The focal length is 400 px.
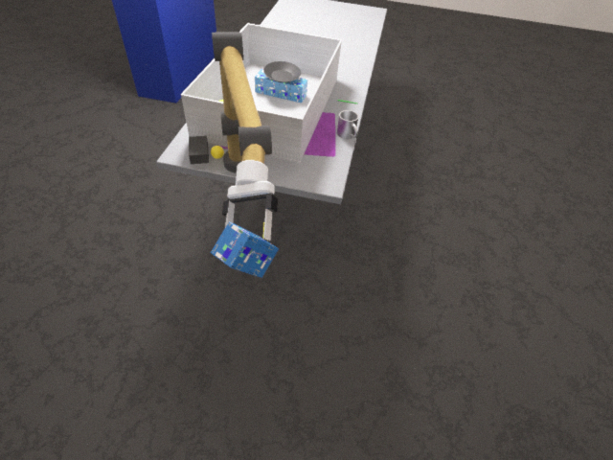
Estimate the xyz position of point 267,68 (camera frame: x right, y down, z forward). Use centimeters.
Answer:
(-15.2, -63.3, 158.3)

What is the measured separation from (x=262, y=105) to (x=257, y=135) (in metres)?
0.663

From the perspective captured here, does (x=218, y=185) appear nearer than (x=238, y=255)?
No

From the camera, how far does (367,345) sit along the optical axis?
1.609 m

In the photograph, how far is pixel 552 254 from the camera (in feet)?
6.533

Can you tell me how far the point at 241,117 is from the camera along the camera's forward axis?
3.240 ft

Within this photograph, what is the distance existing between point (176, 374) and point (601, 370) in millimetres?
1654

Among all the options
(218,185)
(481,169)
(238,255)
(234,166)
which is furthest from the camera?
(481,169)

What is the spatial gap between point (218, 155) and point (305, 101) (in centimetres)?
48.8

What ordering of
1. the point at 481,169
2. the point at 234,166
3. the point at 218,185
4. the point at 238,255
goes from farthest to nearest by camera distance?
the point at 481,169 → the point at 218,185 → the point at 234,166 → the point at 238,255

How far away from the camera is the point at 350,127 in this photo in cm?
142.7

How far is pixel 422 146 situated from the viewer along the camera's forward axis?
2.528 m

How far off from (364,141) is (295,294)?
1.212 metres

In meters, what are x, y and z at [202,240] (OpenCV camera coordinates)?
(-0.494, 0.048, 1.917)

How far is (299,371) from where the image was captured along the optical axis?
1523 millimetres

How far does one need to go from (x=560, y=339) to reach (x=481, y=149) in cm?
128.9

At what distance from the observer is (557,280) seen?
1.886 metres

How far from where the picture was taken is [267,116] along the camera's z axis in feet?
4.112

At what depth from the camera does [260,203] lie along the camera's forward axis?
210.3cm

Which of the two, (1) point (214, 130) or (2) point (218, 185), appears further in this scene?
(2) point (218, 185)

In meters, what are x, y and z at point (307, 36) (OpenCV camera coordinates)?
(0.006, -0.786, 1.643)

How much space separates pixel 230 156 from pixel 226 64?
1.042ft

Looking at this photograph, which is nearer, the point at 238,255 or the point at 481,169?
the point at 238,255
